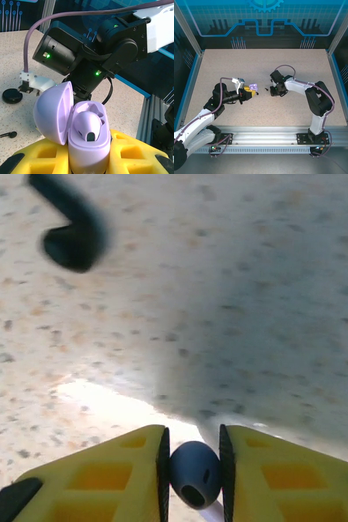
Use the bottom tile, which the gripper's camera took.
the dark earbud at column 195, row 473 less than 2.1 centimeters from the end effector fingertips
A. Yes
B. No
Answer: A
